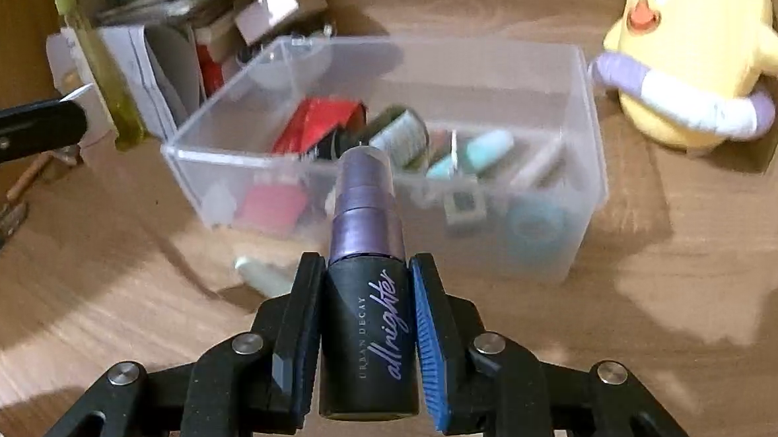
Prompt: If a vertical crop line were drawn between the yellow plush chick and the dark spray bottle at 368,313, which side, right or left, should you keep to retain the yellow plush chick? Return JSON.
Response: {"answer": "right"}

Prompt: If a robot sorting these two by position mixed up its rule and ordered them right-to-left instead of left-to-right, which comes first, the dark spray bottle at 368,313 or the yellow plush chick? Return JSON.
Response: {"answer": "the yellow plush chick"}

